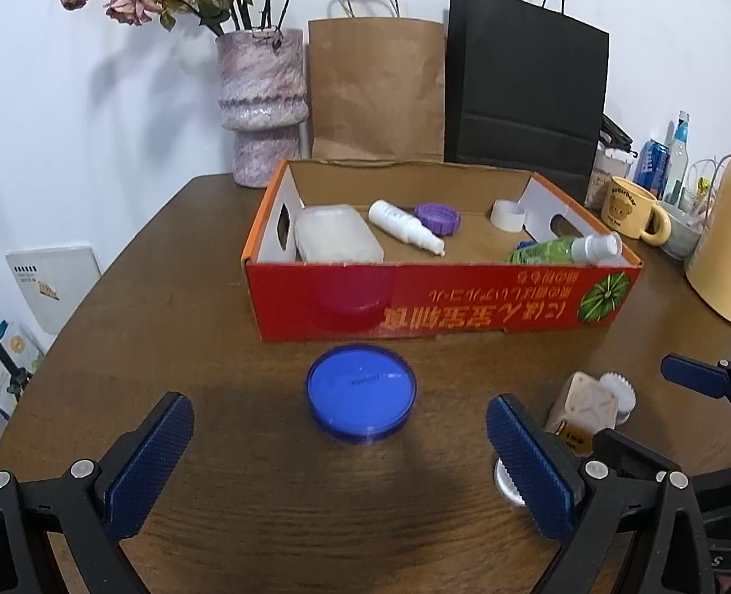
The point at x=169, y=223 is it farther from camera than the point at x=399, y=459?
Yep
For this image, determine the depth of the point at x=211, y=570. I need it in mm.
118 millimetres
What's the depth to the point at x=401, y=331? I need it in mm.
249 millimetres
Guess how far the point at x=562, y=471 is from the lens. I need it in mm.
65 millimetres
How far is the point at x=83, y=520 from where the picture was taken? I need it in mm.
39 millimetres
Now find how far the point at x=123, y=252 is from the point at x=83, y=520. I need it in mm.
389 millimetres
